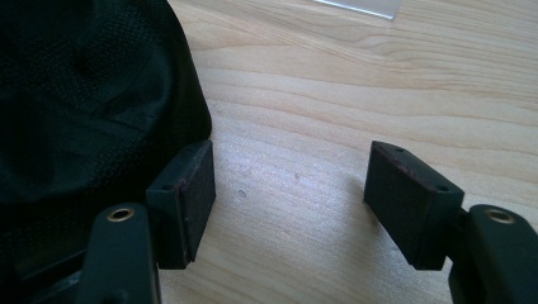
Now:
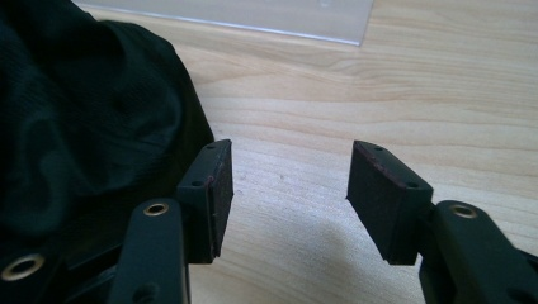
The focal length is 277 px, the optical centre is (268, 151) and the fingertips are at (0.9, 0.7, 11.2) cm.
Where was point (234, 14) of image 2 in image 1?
out of view
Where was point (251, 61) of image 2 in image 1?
[261, 27]
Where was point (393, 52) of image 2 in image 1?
[432, 32]
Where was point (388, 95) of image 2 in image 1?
[427, 83]
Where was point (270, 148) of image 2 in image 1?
[283, 139]
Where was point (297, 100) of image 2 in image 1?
[316, 80]
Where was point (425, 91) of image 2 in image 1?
[471, 82]
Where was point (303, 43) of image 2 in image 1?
[325, 12]
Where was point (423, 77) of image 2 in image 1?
[468, 65]
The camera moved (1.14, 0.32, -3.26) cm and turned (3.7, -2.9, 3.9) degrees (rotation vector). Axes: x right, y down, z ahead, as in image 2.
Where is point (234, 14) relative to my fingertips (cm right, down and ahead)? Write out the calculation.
Same point in image 1: out of view, so can't triangulate
Depth: about 20.9 cm
Right of the camera: about -2.6 cm
Down from the camera: about -10.5 cm
Offset = (right, down, depth) - fingertips = (-2.6, -10.5, 20.9) - (0.9, 0.7, 11.2) = (-3.5, -11.2, 9.7) cm
Between the fingers? no
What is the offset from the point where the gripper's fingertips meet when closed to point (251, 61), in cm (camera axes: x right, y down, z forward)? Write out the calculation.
Same point in image 1: (261, 27)
Lens distortion: small
With the camera's turn undone = (261, 27) rotated by (-3.7, 2.9, -3.9) degrees = (267, 48)
Parallax in x = 267 - 251 = 16 px
Pixels from centre = 267 - 268 = -1 px
Depth = (focal length * move right - pixels from centre * move ahead) / parallax = (277 * 1.14 - (-1) * (-3.26)) / 16 = (315.78 - 3.26) / 16 = 312.52 / 16 = 19.5 cm
Right of the camera = (x - centre x) * depth / focal length = (251 - 268) * 19.5 / 277 = -1.2 cm
Down from the camera = (y - centre y) * depth / focal length = (61 - 151) * 19.5 / 277 = -6.3 cm
Offset = (right, down, depth) - fingertips = (-1.2, -6.3, 19.5) - (0.9, 0.7, 11.2) = (-2.1, -7.0, 8.3) cm
Between the fingers? no
